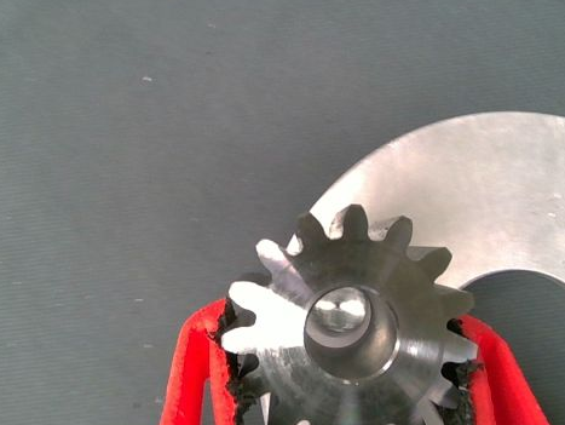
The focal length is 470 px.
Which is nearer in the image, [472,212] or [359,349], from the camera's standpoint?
[359,349]

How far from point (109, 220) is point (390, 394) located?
0.09m

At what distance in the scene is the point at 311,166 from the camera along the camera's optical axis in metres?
0.13

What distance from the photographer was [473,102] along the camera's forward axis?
0.13 m

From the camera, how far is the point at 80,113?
13.4cm

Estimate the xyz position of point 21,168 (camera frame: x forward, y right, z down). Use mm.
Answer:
(134, -74, -12)

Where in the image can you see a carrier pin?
(338, 308)

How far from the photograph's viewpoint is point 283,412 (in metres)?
0.08

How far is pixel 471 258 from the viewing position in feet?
0.40

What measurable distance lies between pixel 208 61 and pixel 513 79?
3.43 inches

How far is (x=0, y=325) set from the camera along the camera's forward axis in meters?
0.13

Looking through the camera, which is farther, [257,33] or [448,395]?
[257,33]

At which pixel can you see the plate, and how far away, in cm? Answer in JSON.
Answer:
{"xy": [502, 190], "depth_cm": 12.2}

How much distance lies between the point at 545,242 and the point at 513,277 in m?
0.01

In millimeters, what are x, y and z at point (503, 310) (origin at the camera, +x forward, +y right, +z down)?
(127, 61, 27)

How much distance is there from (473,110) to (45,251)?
0.13 metres

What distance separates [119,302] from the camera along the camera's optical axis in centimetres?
13.1

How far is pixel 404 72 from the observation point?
133mm
